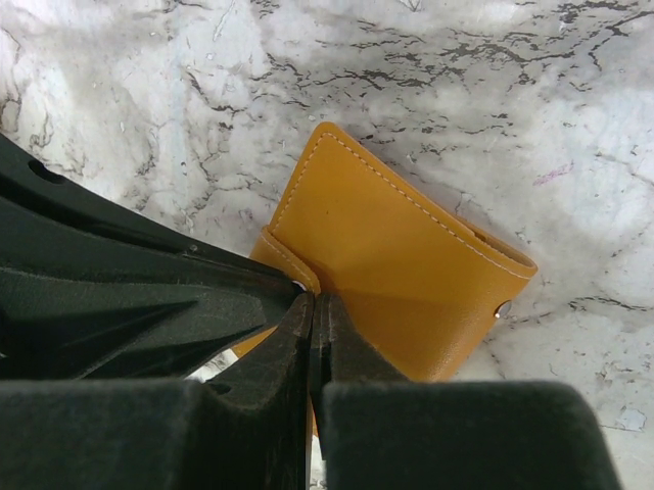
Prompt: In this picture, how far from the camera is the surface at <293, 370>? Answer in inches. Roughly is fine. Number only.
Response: 3

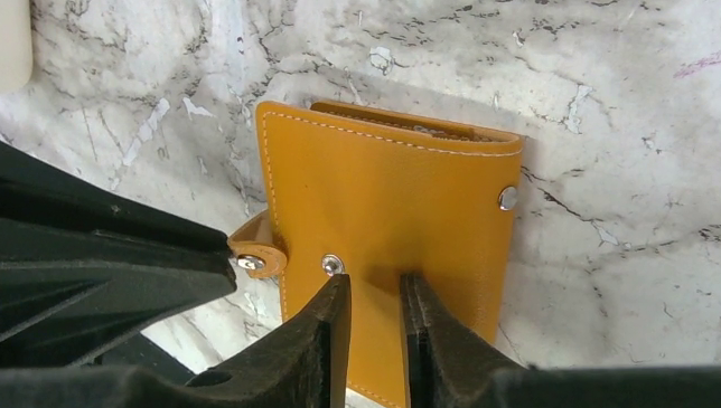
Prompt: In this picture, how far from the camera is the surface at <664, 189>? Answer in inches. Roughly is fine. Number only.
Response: 4

